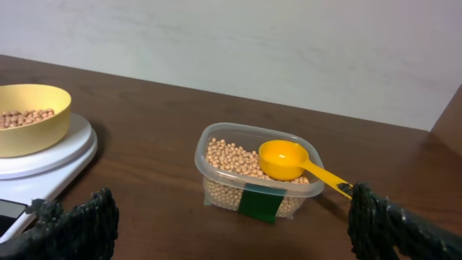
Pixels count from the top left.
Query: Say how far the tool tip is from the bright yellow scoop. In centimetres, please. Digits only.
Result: 20.4
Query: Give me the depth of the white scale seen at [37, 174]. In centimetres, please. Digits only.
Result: 27.1
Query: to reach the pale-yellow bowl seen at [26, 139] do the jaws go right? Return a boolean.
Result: false
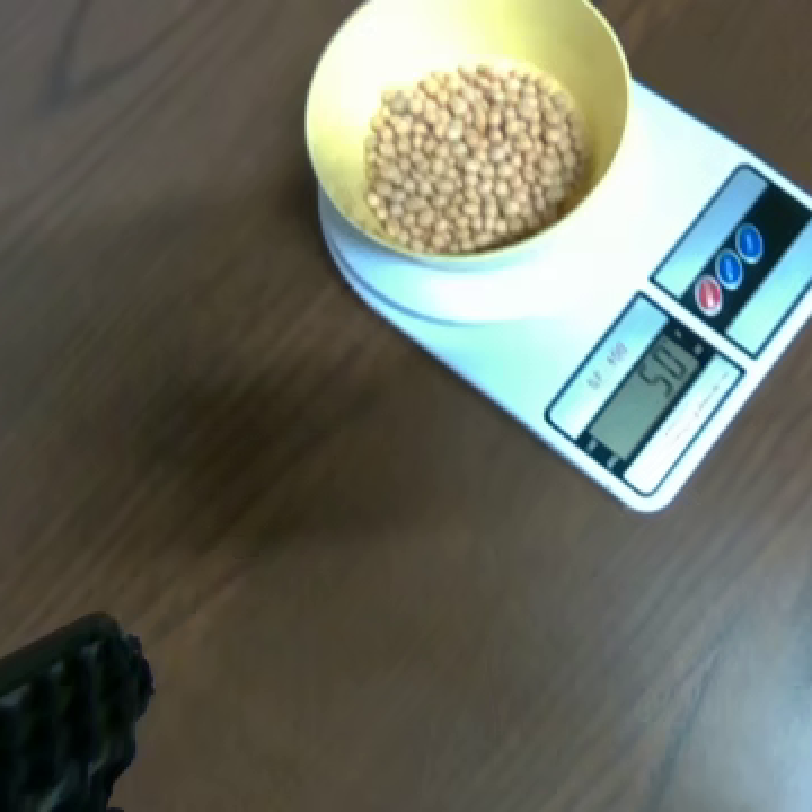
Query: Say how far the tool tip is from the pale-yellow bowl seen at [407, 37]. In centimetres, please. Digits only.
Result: 26.9
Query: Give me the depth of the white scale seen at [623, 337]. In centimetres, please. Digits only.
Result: 30.3
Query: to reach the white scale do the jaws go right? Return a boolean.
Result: true
